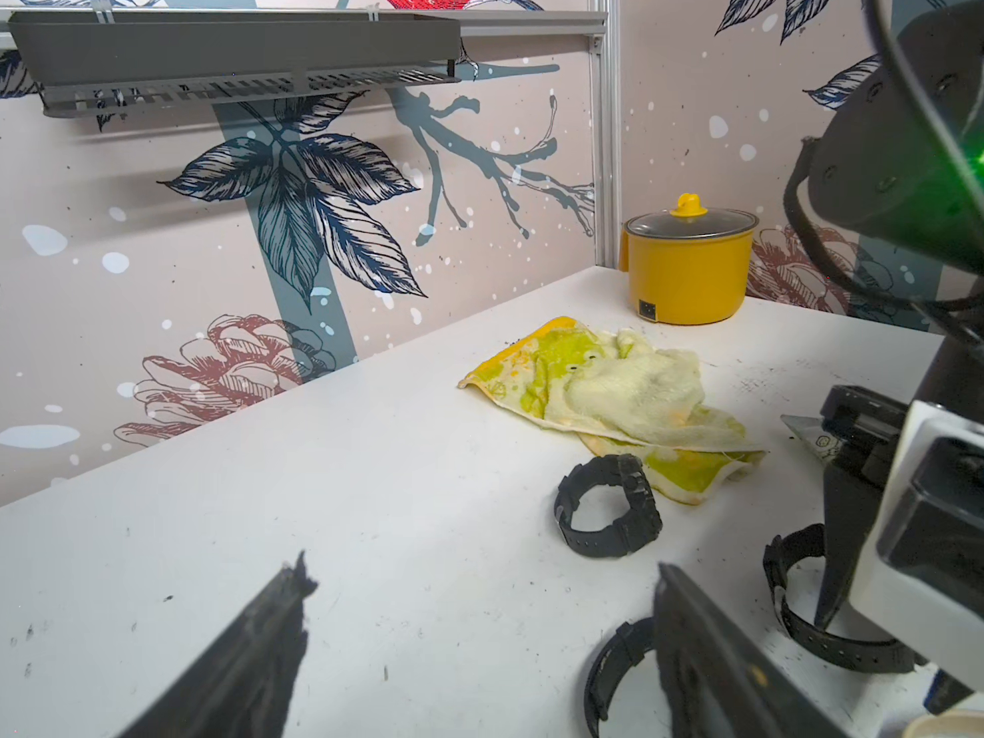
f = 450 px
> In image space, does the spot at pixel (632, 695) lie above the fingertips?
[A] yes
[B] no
B
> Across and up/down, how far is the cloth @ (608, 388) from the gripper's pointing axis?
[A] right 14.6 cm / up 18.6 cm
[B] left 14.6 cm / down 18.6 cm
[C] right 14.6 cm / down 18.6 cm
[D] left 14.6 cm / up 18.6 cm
C
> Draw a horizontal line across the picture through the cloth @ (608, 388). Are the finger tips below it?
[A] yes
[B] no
A
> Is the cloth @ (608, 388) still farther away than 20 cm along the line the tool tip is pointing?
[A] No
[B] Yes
B
